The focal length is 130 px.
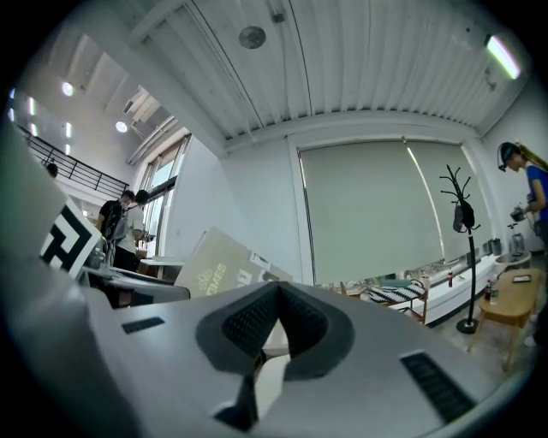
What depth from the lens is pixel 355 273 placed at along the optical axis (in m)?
1.22

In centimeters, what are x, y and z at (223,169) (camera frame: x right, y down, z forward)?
(-85.6, -76.7, 183.7)

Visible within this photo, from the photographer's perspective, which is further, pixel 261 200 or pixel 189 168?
pixel 189 168

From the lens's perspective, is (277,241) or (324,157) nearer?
(277,241)

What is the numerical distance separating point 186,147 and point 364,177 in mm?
4209

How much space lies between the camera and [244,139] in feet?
5.68

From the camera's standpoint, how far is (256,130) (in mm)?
1714

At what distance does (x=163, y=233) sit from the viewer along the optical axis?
232.3 centimetres

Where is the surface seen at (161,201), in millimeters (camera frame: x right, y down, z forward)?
(-3055, -470, 2687)

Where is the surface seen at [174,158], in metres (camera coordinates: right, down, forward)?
(-3.027, -1.768, 2.959)

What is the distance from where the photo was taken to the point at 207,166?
1.97m

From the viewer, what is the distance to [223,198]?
5.546 ft

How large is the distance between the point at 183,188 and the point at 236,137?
1323 mm

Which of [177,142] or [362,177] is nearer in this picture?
[362,177]

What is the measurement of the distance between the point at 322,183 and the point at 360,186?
1.553 ft

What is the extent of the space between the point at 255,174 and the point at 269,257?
1075 mm

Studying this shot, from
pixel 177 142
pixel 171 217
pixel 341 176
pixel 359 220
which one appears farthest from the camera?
pixel 177 142

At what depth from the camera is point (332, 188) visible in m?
1.51

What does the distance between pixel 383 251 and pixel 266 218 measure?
1.37 meters

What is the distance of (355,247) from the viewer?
50.69 inches

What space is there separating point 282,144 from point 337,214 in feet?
3.96

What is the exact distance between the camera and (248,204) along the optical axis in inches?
61.34

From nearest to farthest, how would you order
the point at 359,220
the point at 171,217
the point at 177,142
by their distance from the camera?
the point at 359,220 < the point at 171,217 < the point at 177,142
